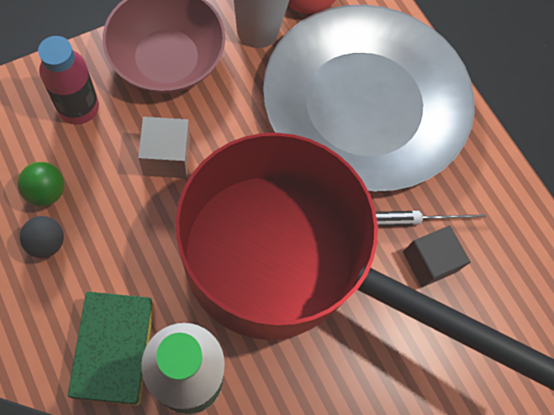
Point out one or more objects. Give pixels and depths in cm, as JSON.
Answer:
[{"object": "bottle", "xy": [67, 81], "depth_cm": 58.9}, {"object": "block", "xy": [435, 256], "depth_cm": 60.3}, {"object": "ball", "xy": [41, 237], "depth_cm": 57.7}, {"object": "screwdriver", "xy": [412, 218], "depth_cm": 64.1}]

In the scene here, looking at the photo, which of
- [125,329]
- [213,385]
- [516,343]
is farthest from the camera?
[125,329]

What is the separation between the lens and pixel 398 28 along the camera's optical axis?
713 mm

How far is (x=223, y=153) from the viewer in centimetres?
56.8

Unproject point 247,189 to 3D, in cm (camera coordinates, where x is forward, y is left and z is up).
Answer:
(64.7, 3.0, 1.8)

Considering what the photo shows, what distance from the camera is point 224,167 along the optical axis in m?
0.60

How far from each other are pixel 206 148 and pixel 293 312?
19.1 centimetres

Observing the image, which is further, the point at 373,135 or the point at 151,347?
the point at 373,135

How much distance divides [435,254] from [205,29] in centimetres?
33.7

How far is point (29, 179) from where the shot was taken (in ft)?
1.94

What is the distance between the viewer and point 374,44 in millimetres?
716

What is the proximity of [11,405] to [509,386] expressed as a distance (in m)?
0.45

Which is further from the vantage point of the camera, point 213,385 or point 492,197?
point 492,197

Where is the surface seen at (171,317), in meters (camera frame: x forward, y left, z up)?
(0.601, 0.099, -0.103)

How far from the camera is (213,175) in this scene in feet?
1.95

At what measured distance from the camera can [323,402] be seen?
587 millimetres

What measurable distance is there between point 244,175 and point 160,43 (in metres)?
0.18

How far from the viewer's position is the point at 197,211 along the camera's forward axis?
24.60 inches
